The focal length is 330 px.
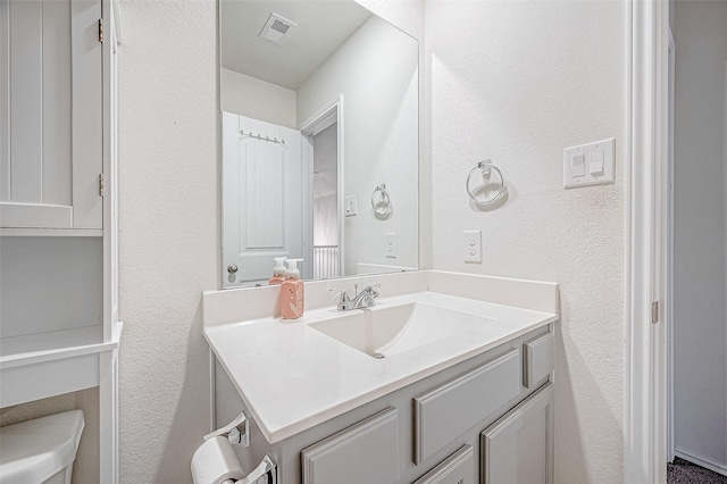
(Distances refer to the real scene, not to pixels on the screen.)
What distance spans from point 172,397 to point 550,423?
1131 millimetres

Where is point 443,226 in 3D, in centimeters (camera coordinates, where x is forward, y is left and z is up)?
(140, -34, 7)

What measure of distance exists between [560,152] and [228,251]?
1.08 meters

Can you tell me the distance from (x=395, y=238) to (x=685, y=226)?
53.7 inches

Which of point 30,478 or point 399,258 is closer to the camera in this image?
point 30,478

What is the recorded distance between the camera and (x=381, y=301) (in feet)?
4.14

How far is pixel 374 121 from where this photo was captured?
139cm

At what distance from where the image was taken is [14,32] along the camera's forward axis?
57 cm

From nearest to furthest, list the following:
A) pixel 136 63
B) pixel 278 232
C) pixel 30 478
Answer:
pixel 30 478 → pixel 136 63 → pixel 278 232

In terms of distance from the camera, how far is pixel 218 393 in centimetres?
88

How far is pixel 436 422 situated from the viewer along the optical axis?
2.10 feet

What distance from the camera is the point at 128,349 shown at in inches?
32.8

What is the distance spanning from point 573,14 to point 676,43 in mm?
1016

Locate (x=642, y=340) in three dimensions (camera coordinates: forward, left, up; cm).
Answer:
(89, -76, -27)

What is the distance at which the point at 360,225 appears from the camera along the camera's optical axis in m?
1.34

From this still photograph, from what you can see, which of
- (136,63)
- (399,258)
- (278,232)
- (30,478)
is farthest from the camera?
(399,258)

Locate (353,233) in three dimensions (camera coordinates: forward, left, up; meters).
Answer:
(1.31, 0.04, 0.03)

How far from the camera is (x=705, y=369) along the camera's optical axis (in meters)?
1.47

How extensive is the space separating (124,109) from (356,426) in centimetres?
91

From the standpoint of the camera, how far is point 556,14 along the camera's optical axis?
1.06 metres

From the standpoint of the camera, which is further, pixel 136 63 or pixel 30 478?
pixel 136 63

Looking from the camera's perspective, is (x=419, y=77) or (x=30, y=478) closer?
(x=30, y=478)

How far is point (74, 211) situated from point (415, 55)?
1403 millimetres
